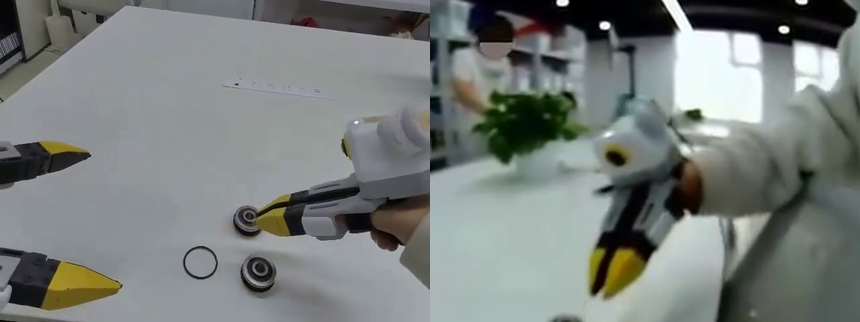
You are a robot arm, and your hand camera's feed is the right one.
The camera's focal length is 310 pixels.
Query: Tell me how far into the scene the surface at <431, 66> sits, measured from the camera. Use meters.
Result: 2.042 meters.
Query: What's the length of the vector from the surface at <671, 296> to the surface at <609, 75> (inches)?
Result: 211.2 inches.
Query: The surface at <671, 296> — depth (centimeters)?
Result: 38.0 centimeters.
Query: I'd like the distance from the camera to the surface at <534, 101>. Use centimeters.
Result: 93.3 centimeters.
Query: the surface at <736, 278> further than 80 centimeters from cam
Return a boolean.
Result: False
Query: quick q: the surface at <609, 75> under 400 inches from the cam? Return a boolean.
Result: True
